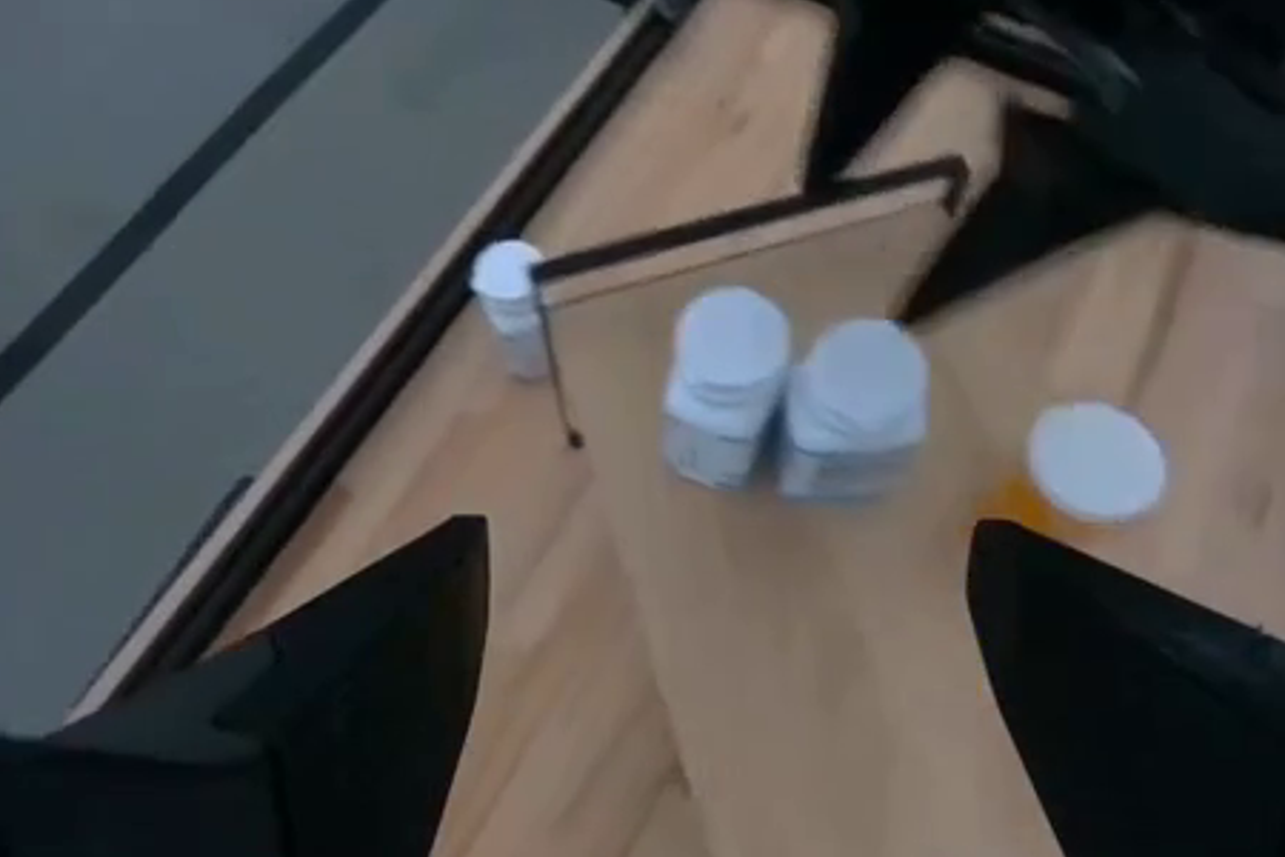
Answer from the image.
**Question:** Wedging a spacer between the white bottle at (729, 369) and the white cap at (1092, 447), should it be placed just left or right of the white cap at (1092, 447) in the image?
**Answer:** left

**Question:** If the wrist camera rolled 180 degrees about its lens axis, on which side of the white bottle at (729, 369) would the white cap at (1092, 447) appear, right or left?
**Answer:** left

